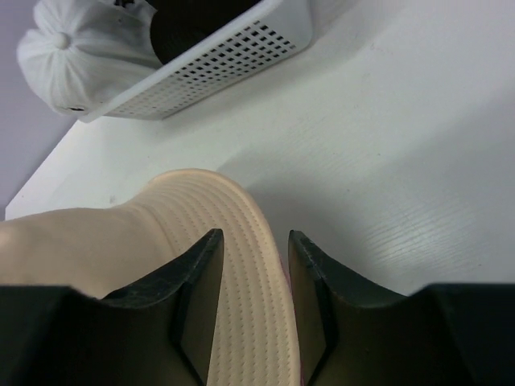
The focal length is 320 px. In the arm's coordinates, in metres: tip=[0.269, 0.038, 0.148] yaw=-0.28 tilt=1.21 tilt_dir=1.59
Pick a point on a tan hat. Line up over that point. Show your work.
Tan hat: pixel (97, 251)
Spot straight below the gripper: (365, 248)
Error right in the picture ≈ -0.074 m
Error up in the picture ≈ -0.008 m
Picture right, in the arm's axes = (cos(yaw), sin(yaw)) = (cos(-0.28), sin(-0.28)) = (0.961, -0.276)
Picture up, in the arm's axes = (-sin(yaw), cos(yaw)) = (0.276, 0.961)
Move = error right × picture right + error up × picture up = -0.074 × (0.961, -0.276) + (-0.008) × (0.276, 0.961) = (-0.073, 0.013) m
Goal = tip + move = (0.269, 0.038) + (-0.073, 0.013) = (0.196, 0.051) m
Length of the move = √((-0.073)² + 0.013²) = 0.074 m
Lined up before moving (within 0.02 m)? 0.074 ≥ 0.02, so no
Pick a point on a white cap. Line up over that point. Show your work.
White cap: pixel (88, 51)
Spot straight below the gripper: (365, 248)
Error right in the picture ≈ -0.219 m
Error up in the picture ≈ 0.204 m
Picture right, in the arm's axes = (cos(yaw), sin(yaw)) = (cos(-0.28), sin(-0.28)) = (0.961, -0.276)
Picture up, in the arm's axes = (-sin(yaw), cos(yaw)) = (0.276, 0.961)
Move = error right × picture right + error up × picture up = -0.219 × (0.961, -0.276) + 0.204 × (0.276, 0.961) = (-0.154, 0.256) m
Goal = tip + move = (0.269, 0.038) + (-0.154, 0.256) = (0.115, 0.294) m
Length of the move = √((-0.154)² + 0.256²) = 0.299 m
Lined up before moving (within 0.02 m)? 0.299 ≥ 0.02, so no
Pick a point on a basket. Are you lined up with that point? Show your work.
Basket: pixel (274, 30)
Spot straight below the gripper: (365, 248)
Error right in the picture ≈ -0.045 m
Error up in the picture ≈ 0.198 m
Picture right, in the arm's axes = (cos(yaw), sin(yaw)) = (cos(-0.28), sin(-0.28)) = (0.961, -0.276)
Picture up, in the arm's axes = (-sin(yaw), cos(yaw)) = (0.276, 0.961)
Move = error right × picture right + error up × picture up = -0.045 × (0.961, -0.276) + 0.198 × (0.276, 0.961) = (0.011, 0.203) m
Goal = tip + move = (0.269, 0.038) + (0.011, 0.203) = (0.280, 0.241) m
Length of the move = √(0.011² + 0.203²) = 0.203 m
Lined up (within 0.02 m)? 0.203 ≥ 0.02, so no
